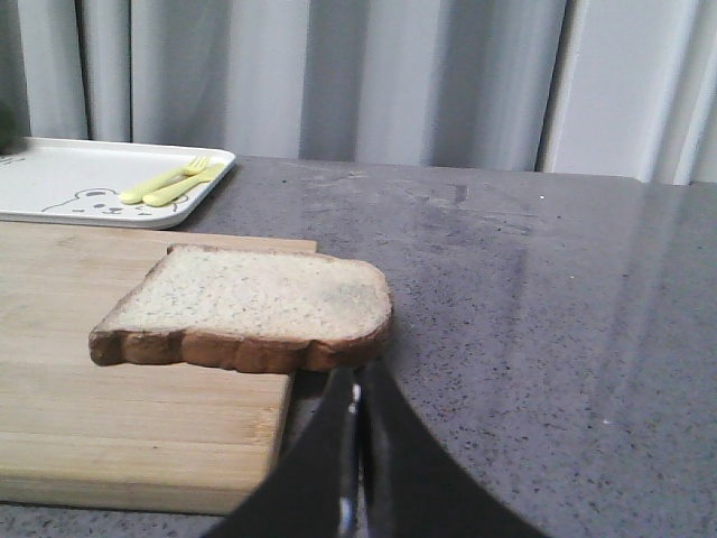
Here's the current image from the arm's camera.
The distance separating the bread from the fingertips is 7 inches.
